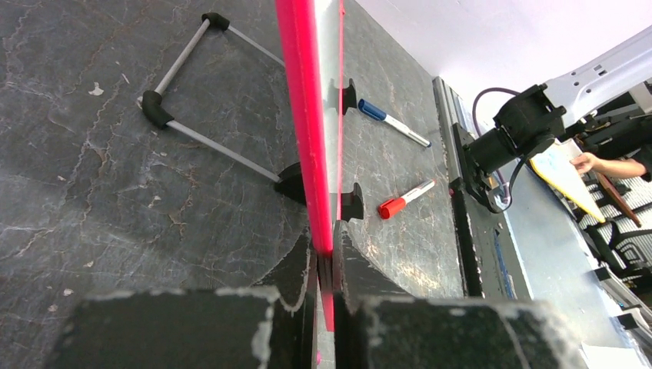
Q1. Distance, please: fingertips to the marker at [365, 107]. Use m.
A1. 0.288

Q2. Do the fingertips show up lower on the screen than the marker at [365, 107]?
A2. yes

